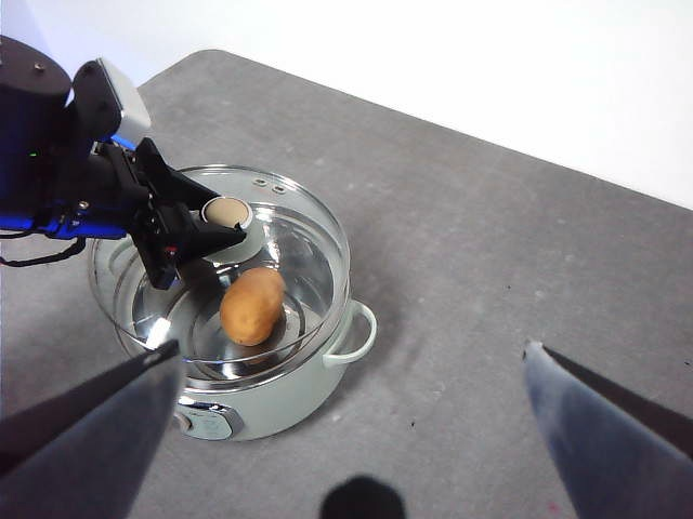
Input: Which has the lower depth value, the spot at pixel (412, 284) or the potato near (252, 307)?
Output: The potato near (252, 307) is closest.
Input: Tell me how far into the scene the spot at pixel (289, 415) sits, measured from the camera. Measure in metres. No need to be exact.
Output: Depth: 0.50 metres.
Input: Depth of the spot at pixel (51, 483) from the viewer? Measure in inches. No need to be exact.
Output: The depth is 3 inches.
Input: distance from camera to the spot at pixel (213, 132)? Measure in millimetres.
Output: Depth: 885 millimetres.
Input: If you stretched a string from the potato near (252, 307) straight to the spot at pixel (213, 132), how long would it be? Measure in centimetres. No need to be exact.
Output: 48 centimetres or so.
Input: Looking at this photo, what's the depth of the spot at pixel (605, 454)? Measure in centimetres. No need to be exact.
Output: It's 10 centimetres away.
